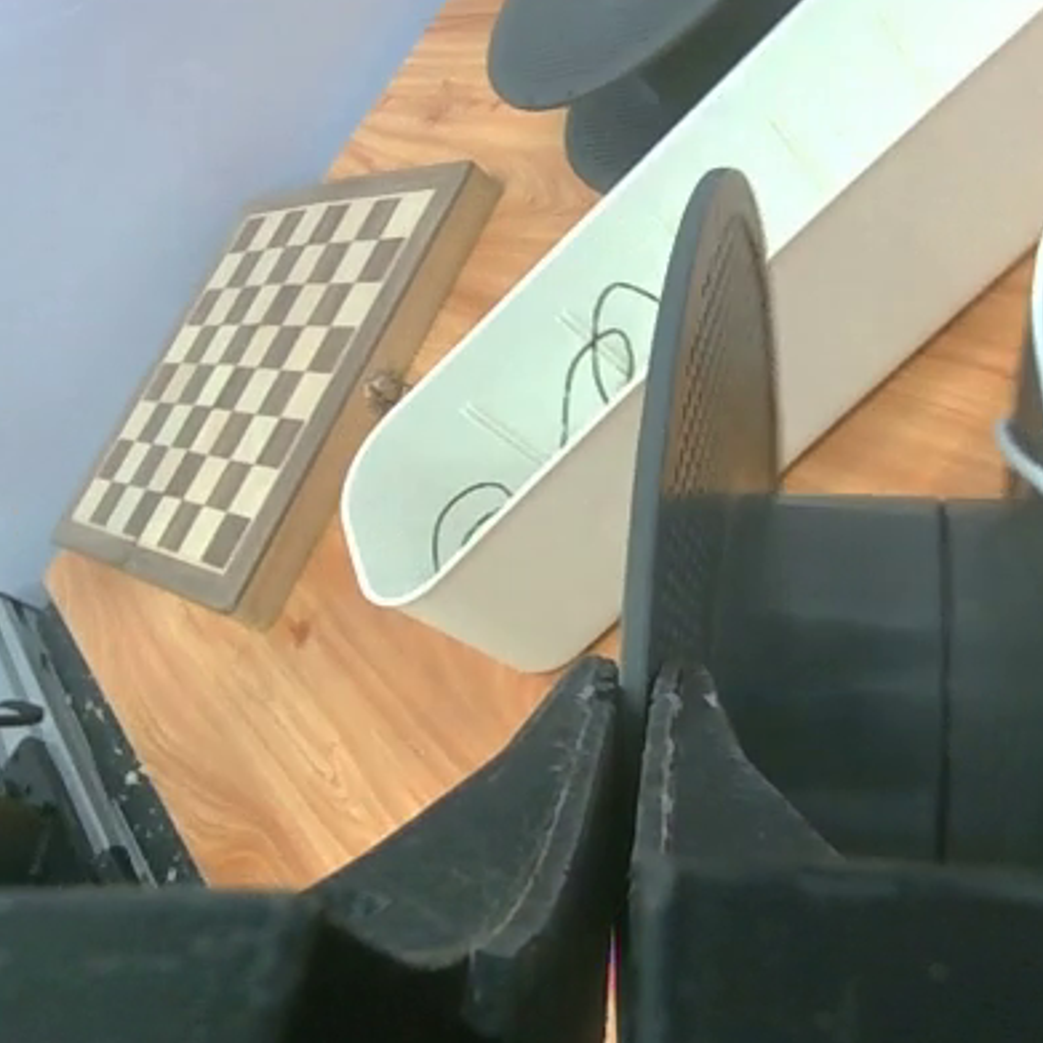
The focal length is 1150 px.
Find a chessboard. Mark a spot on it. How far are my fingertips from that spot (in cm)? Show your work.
Where the fingertips would meet: at (622, 690), depth ≈ 14.9 cm
Chessboard: at (204, 502), depth ≈ 65.9 cm
Ahead = object depth − fingertip depth = 65.9 − 14.9 = 51.0 cm
Right of the fingertips ≈ -26.2 cm
Down from the fingertips ≈ -4.6 cm
Straight-line distance = √(ahead² + right² + down²) = √(51.0² + (-26.2)² + (-4.6)²) = 57.5 cm
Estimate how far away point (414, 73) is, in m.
0.83
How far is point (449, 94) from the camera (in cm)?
77.7
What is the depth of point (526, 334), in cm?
45.9
